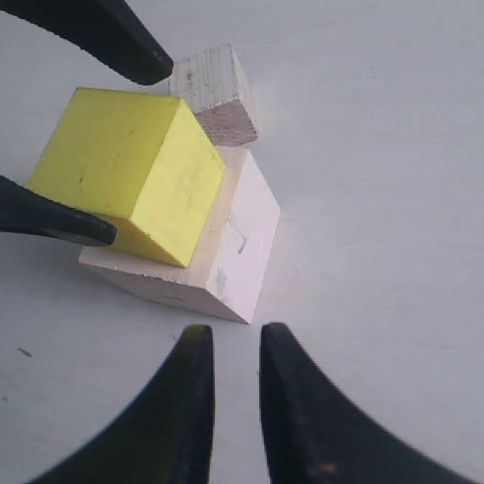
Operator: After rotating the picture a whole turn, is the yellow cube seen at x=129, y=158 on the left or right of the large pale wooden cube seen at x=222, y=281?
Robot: Left
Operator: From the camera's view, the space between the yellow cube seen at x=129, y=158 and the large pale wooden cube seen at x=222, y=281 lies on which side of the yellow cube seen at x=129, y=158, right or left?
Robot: Right
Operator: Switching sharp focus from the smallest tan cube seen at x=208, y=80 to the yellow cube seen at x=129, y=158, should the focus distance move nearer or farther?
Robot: Nearer
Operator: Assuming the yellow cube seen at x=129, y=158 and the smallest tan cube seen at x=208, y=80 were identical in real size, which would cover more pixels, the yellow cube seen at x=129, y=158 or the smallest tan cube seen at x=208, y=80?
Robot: The yellow cube
